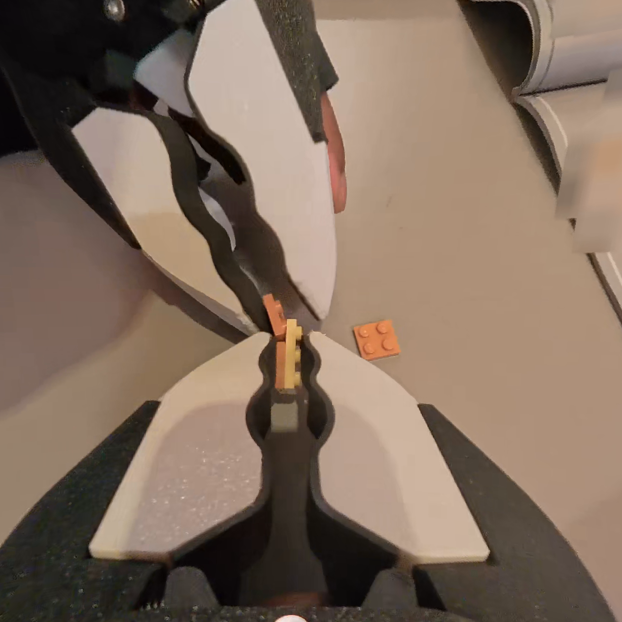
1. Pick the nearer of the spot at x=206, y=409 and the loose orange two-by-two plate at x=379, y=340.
spot at x=206, y=409
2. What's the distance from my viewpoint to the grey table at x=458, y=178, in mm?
221
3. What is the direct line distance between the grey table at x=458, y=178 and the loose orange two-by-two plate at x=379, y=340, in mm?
103
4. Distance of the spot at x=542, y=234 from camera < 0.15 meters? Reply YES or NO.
NO
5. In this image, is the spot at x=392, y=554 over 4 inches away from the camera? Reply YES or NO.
NO
